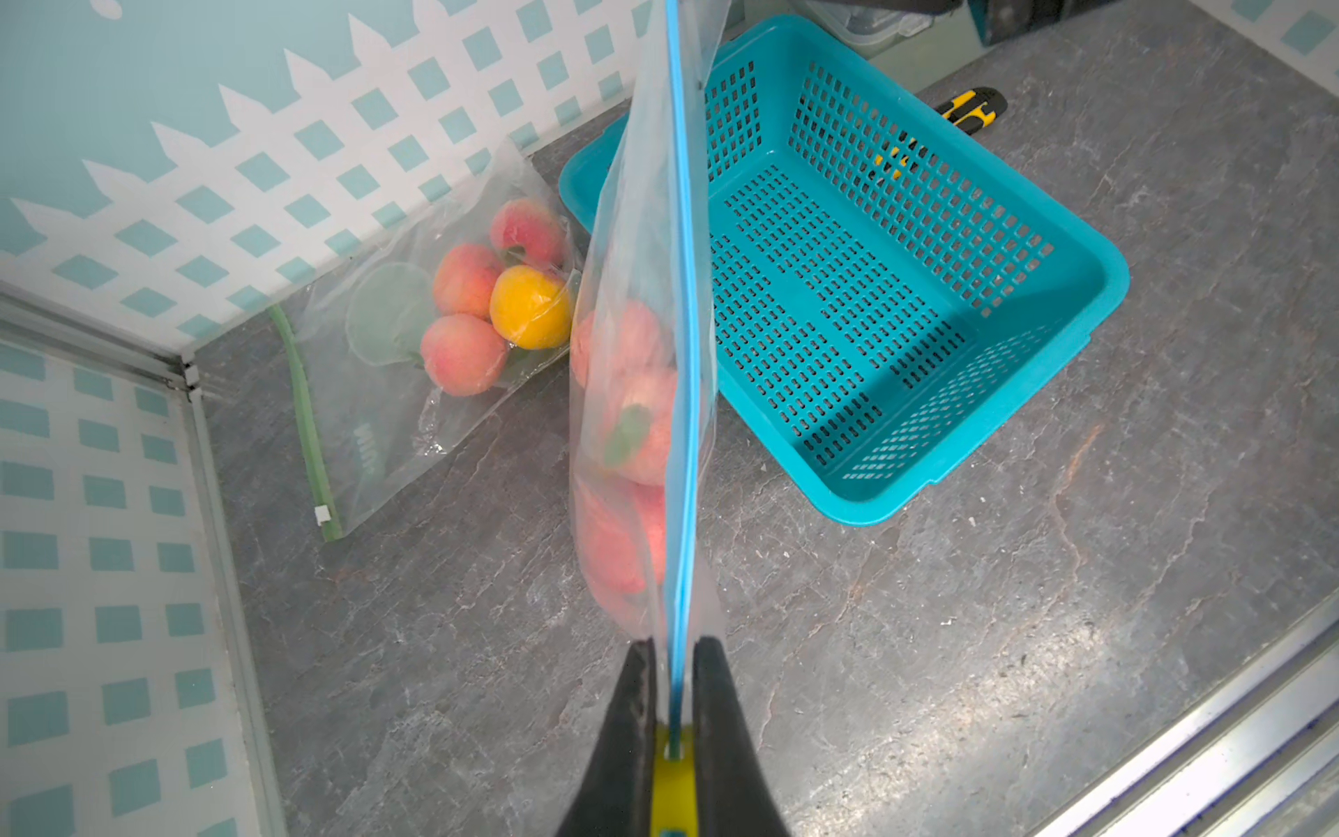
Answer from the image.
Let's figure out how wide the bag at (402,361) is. 32 centimeters
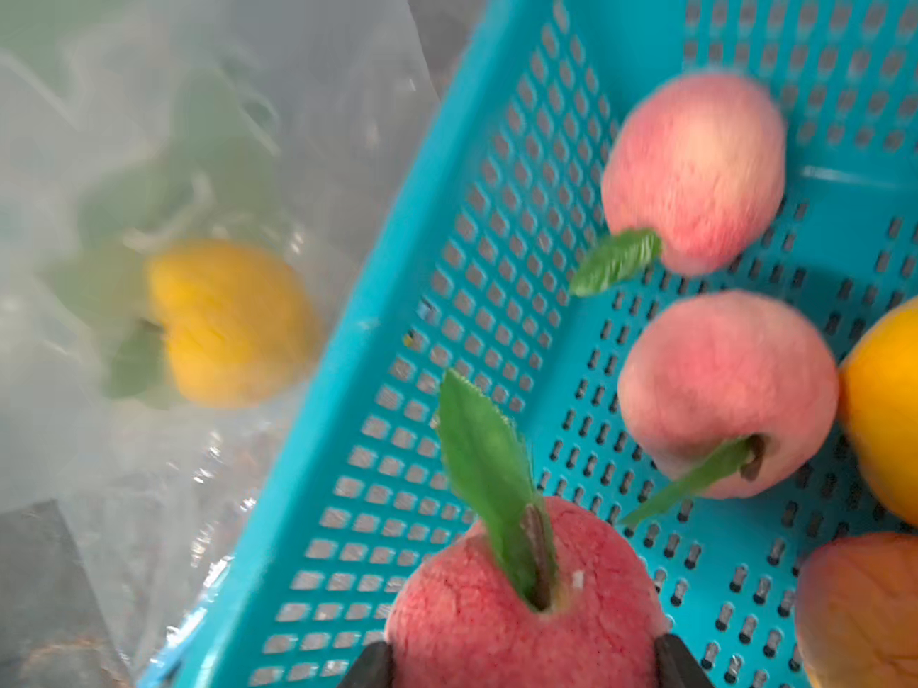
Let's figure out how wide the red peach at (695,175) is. 7 centimeters
